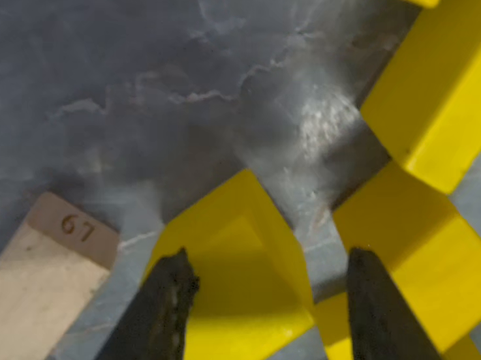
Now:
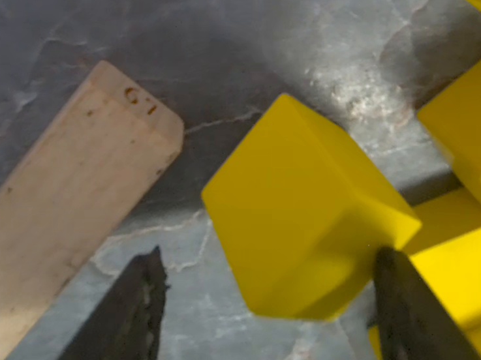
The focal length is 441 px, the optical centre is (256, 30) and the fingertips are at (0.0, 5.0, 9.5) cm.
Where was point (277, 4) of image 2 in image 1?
[194, 133]
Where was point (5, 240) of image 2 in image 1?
out of view
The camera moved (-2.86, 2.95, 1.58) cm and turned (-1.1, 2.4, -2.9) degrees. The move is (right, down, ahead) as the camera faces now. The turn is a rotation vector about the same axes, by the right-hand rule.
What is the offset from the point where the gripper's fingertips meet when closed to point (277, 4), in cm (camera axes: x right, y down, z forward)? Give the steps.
Match in image 1: (194, 133)
Lens distortion: small
Corrected for the turn = (194, 133) rotated by (1.1, -2.4, 2.9) degrees = (170, 121)
Shift in y = 121 − 4 = 117 px
Pixels from centre = 121 − 30 = 91 px
Depth = (focal length × move down − pixels from centre × move ahead) ÷ shift = (441 × 2.95 − 91 × 1.58) ÷ 117 = (1300.95 − 143.78) ÷ 117 = 1157.17 ÷ 117 = 9.9 cm
Right of the camera = (x − centre x) × depth ÷ focal length = (277 − 256) × 9.9 ÷ 441 = 0.5 cm
Down from the camera = (y − centre y) × depth ÷ focal length = (4 − 30) × 9.9 ÷ 441 = -0.6 cm
From the fingertips = (right, down, depth) − fingertips = (0.5, -0.6, 9.9) − (0.0, 5.0, 9.5) = (0.5, -5.6, 0.4) cm
Is that point where the fingertips would close? no
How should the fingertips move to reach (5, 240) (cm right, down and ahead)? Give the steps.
Match in image 1: out of view, so can't triangulate
Depth ≈ 9.7 cm
Right of the camera ≈ -5.5 cm
Down from the camera ≈ 4.3 cm
From the fingertips = (right, down, depth) − fingertips = (-5.5, 4.3, 9.7) − (0.0, 5.0, 9.5) = (-5.5, -0.7, 0.2) cm
Is that point where the fingertips would close? no
